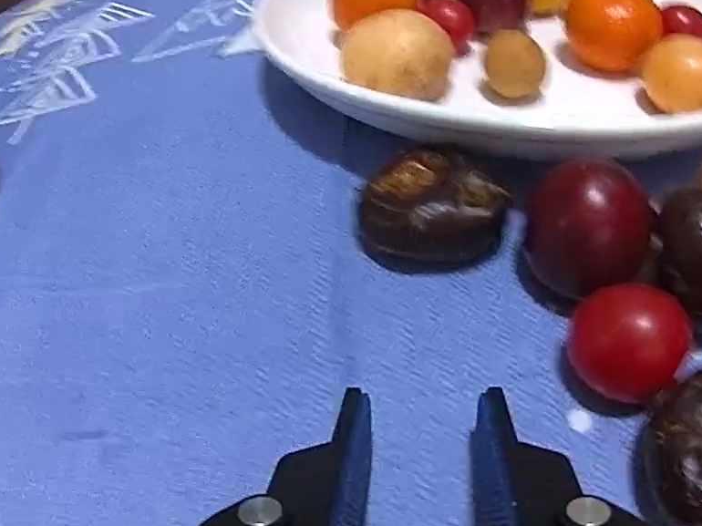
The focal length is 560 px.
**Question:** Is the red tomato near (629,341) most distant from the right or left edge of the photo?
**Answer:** Left

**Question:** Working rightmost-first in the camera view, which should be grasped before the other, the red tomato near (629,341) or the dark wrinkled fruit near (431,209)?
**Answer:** The red tomato

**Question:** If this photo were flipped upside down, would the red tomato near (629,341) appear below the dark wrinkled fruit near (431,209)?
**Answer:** No

